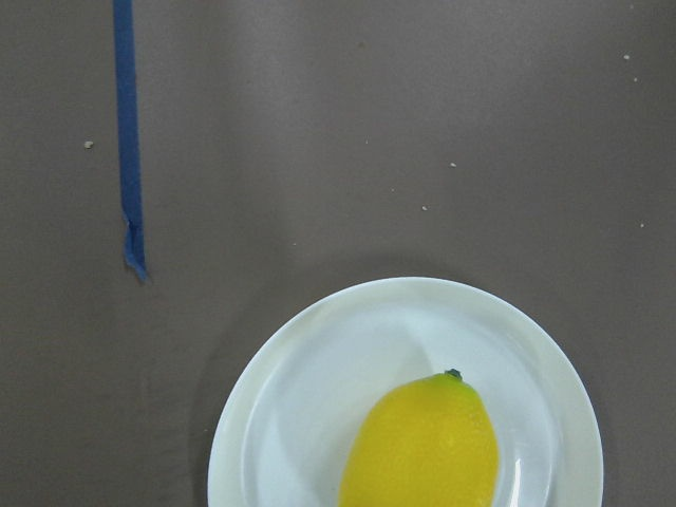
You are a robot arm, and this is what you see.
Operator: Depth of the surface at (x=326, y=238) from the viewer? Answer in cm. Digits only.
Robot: 25.5
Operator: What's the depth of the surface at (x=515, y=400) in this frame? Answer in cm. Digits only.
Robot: 24.8
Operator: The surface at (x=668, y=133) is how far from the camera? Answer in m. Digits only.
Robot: 0.273
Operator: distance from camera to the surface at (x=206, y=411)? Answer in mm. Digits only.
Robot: 247
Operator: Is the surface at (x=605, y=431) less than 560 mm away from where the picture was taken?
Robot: yes
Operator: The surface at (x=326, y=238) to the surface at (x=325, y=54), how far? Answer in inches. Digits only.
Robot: 3.8
